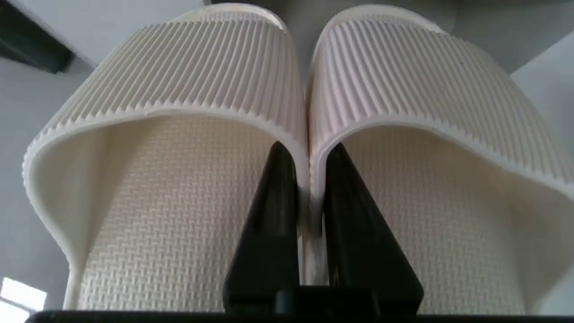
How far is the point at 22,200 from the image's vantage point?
62.2 cm

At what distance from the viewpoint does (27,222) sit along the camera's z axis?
610mm

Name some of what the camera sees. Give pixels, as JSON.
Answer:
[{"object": "white slippers", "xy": [179, 135]}]

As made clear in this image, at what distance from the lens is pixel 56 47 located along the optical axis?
2.086 feet
